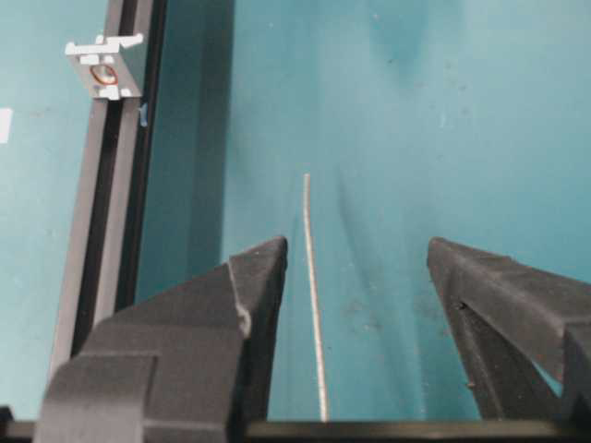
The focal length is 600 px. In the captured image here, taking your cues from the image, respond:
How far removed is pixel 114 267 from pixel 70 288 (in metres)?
0.02

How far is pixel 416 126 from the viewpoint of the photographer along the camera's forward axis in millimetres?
262

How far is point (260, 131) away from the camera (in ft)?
0.87

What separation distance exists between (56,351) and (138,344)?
5.08 inches

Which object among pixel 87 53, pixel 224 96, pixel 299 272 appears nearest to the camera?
pixel 87 53

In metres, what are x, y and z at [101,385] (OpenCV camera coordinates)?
(-0.023, 0.019, 0.072)

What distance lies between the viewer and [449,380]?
220mm

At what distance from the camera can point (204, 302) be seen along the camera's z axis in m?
0.10

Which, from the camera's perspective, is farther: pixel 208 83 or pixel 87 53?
pixel 208 83

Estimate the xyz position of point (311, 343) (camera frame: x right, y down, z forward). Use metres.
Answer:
(0.008, 0.043, 0.229)

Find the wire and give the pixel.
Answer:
(314,305)

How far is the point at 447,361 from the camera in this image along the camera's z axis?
223mm

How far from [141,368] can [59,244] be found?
0.19 metres

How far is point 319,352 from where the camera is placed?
225mm

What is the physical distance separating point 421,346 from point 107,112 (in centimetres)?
14.9

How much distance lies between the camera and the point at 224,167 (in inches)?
10.24

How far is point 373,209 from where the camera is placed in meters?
0.25

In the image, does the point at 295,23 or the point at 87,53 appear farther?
the point at 295,23
